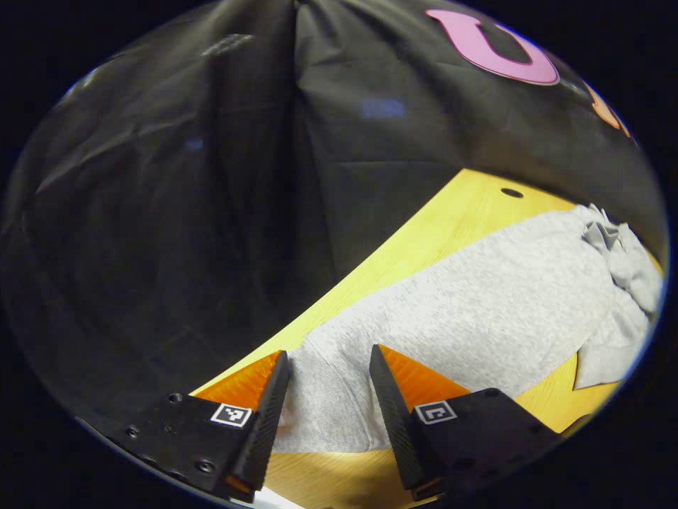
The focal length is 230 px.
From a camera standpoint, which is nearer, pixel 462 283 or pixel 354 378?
pixel 354 378

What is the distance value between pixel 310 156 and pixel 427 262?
496 mm

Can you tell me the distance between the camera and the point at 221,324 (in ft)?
1.454

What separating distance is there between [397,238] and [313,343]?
0.153 m

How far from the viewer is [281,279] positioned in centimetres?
57.1

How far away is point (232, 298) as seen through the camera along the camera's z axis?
1.500 ft

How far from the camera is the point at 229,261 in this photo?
1.407 ft

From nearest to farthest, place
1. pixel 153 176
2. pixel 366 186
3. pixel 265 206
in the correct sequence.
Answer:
pixel 153 176
pixel 265 206
pixel 366 186

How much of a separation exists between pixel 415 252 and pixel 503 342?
0.127 metres

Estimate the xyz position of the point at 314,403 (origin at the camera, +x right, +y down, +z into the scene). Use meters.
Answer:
(-0.013, 0.097, 0.103)

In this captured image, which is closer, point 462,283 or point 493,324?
point 493,324

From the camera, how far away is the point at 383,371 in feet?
0.315

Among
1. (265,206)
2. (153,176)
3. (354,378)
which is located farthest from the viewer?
(265,206)

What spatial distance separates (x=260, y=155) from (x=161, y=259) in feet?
1.005

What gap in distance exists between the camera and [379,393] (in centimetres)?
9.1

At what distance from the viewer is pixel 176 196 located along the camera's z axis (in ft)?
0.943

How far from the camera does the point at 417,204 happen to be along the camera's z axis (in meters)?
0.600

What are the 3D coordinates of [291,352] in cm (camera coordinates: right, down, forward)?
(-3.1, 7.4, 13.6)

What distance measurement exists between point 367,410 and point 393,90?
0.659 m

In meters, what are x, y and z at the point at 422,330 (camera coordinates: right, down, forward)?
(0.059, 0.060, 0.143)

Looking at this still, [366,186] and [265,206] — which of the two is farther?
[366,186]

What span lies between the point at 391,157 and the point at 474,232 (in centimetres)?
41.1

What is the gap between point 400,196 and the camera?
0.604 meters
